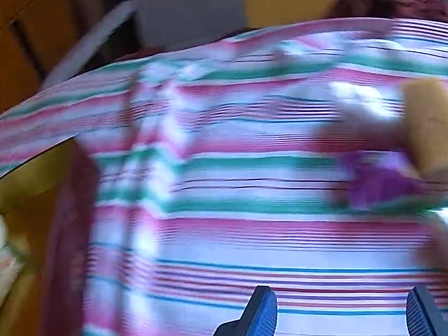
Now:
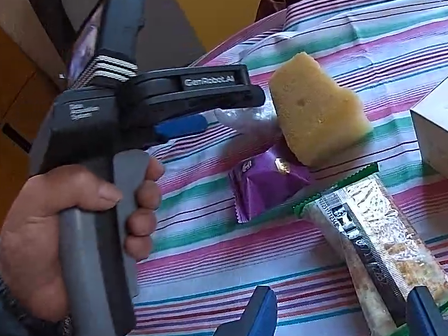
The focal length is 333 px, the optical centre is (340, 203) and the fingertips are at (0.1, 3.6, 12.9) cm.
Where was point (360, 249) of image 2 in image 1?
out of view
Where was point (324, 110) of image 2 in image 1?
out of view
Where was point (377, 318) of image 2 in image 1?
out of view
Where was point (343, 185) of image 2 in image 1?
out of view
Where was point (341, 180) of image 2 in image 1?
out of view
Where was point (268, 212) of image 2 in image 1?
[379, 207]
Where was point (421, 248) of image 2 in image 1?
out of view
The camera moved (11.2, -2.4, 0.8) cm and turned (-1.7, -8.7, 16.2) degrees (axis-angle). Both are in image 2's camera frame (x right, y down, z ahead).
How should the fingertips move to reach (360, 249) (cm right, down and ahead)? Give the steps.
Same point in image 1: out of view, so can't triangulate
Depth by eye ≈ 17.2 cm
Right of the camera = (x - centre x) × depth / focal length = (360 - 340) × 17.2 / 333 = 1.0 cm
Down from the camera = (y - centre y) × depth / focal length = (249 - 203) × 17.2 / 333 = 2.4 cm
Offset = (right, down, depth) - fingertips = (1.0, 2.4, 17.2) - (0.1, 3.6, 12.9) = (0.9, -1.2, 4.3) cm
If I closed now, would that point be between the fingertips? no
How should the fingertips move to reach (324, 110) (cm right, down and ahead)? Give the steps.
Same point in image 1: out of view, so can't triangulate
Depth by eye ≈ 20.9 cm
Right of the camera ≈ -1.0 cm
Down from the camera ≈ -6.0 cm
Offset = (right, down, depth) - fingertips = (-1.0, -6.0, 20.9) - (0.1, 3.6, 12.9) = (-1.1, -9.6, 8.0) cm
If I closed now, would that point be between the fingertips? no
